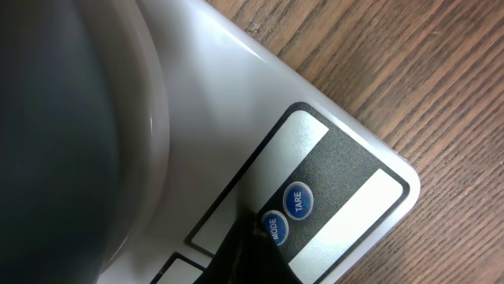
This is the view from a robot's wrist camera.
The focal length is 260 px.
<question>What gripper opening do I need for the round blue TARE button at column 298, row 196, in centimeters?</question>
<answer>1.1</answer>
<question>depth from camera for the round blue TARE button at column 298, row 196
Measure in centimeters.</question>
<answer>9.3</answer>
